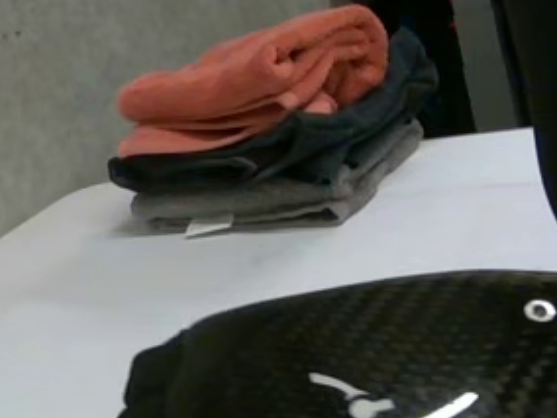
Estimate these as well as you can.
The camera is separated from the spot at pixel (67, 258) by 28.4 in.
As the crow flies, the spot at pixel (16, 53) to the spot at pixel (236, 71) is 16.5 in.
With the spot at pixel (412, 77) set to zero depth, the spot at pixel (16, 53) sits at 9.0 in.
Along the viewing axis, the spot at pixel (0, 57) lies beyond the spot at pixel (236, 71) by 11.0 in.
